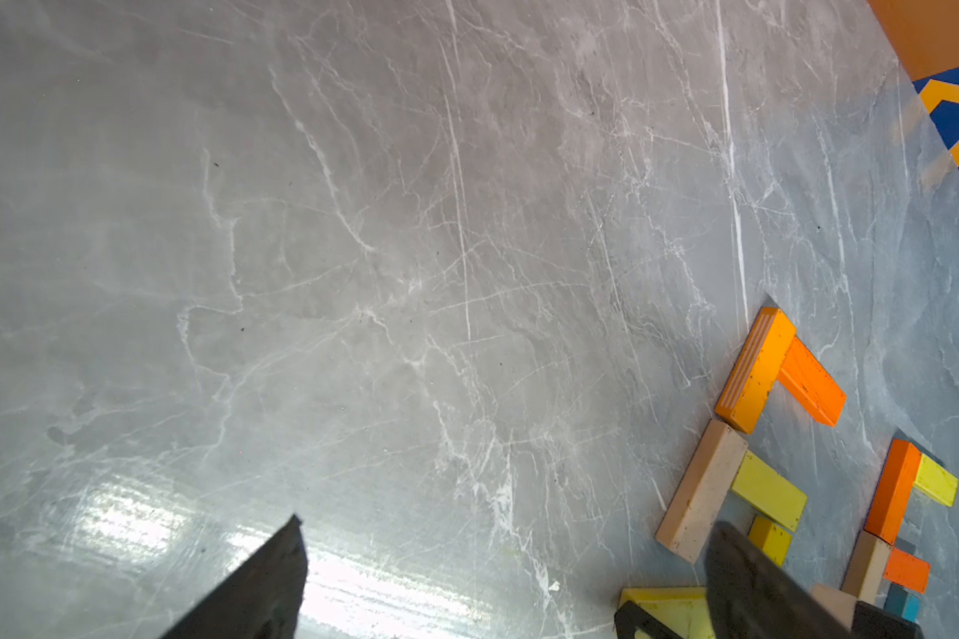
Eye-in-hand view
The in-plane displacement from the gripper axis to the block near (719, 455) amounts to 0.15 meters to the right and 0.14 meters down.
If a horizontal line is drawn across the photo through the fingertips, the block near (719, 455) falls above it.
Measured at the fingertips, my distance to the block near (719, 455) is 0.26 meters.
